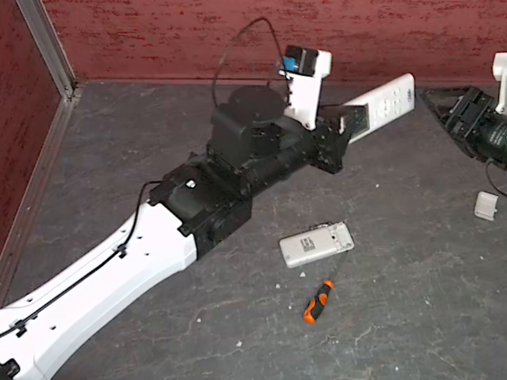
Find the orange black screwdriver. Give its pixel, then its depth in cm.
(319, 301), 88.7 cm
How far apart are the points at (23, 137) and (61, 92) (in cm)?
19.8
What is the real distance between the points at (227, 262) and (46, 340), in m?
0.540
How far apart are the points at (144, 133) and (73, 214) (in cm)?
23.0
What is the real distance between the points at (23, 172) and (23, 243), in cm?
17.8
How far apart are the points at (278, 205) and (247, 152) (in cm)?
51.3
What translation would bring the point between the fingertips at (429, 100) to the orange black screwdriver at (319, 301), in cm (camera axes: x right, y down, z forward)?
-15.1, 32.6, 13.1
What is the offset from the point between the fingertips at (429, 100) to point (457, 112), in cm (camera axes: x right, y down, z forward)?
1.4, 2.0, -8.6
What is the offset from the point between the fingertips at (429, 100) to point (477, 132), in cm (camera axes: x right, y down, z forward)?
4.0, 4.5, -8.4
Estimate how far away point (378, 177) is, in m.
1.077
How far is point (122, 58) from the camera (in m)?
1.222
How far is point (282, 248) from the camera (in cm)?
96.2
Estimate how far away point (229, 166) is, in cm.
53.4
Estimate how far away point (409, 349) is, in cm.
85.9
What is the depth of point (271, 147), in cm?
54.0
